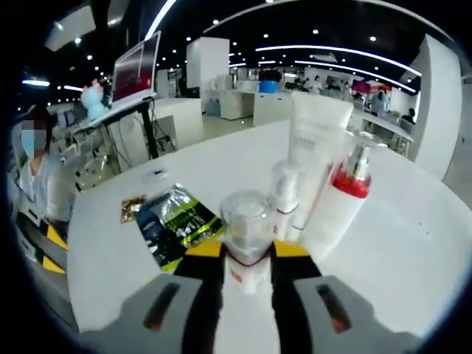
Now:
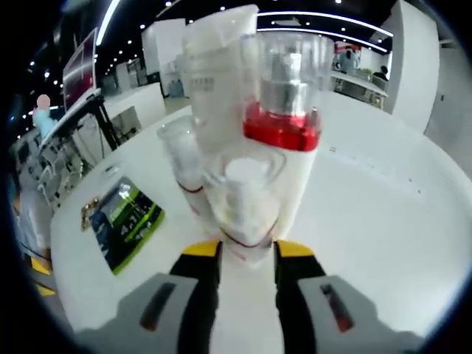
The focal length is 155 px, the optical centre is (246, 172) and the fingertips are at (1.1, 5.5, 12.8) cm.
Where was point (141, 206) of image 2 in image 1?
[200, 216]
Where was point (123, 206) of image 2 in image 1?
[179, 212]
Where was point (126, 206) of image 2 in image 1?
[183, 213]
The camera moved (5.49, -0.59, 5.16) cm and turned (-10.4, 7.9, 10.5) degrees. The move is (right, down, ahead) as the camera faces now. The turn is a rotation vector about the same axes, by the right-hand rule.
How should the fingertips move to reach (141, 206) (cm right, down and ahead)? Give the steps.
Match in image 1: (200, 216)
Lens distortion: too large to triangulate
Depth ≈ 17.9 cm
Right of the camera ≈ -15.0 cm
Down from the camera ≈ 4.9 cm
Offset = (right, down, depth) - fingertips = (-15.0, 4.9, 17.9) - (1.1, 5.5, 12.8) = (-16.1, -0.6, 5.1) cm
Between the fingers? no
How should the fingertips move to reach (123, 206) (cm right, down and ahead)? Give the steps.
Match in image 1: (179, 212)
Lens distortion: too large to triangulate
Depth ≈ 17.8 cm
Right of the camera ≈ -19.0 cm
Down from the camera ≈ 5.3 cm
Offset = (right, down, depth) - fingertips = (-19.0, 5.3, 17.8) - (1.1, 5.5, 12.8) = (-20.1, -0.2, 5.0) cm
Between the fingers? no
